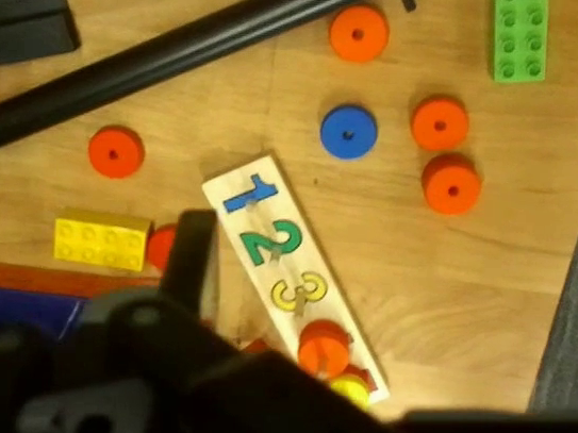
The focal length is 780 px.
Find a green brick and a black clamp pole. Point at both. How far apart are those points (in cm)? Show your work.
Green brick: pixel (518, 30), depth ≈ 47.9 cm
Black clamp pole: pixel (172, 52), depth ≈ 47.7 cm
Offset in the image plane ≈ 21.2 cm
Depth offset = 47.9 - 47.7 = 0.2 cm
Distance = sqrt(offset in the image plane^2 + depth offset^2) = sqrt(21.2^2 + 0.2^2) = 21.2 cm
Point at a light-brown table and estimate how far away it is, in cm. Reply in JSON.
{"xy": [449, 322], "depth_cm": 57.9}
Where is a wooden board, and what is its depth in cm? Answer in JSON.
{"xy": [284, 269], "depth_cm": 56.0}
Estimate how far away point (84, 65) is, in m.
0.52
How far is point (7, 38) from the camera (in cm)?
51.0
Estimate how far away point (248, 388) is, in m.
0.09
